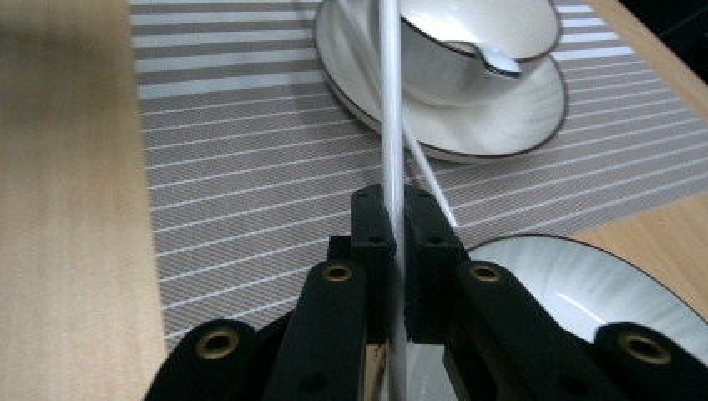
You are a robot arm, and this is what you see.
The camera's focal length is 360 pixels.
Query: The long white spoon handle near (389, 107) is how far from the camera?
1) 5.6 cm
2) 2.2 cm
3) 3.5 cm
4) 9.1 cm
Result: 4) 9.1 cm
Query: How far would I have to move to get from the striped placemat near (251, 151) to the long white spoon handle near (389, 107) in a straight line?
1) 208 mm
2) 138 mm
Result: 2) 138 mm
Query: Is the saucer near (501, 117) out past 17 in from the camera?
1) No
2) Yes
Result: 1) No
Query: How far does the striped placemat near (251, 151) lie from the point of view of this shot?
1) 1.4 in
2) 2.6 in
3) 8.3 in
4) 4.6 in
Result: 3) 8.3 in
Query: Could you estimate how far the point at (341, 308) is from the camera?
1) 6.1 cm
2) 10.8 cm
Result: 1) 6.1 cm
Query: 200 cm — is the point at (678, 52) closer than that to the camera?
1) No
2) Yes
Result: 2) Yes
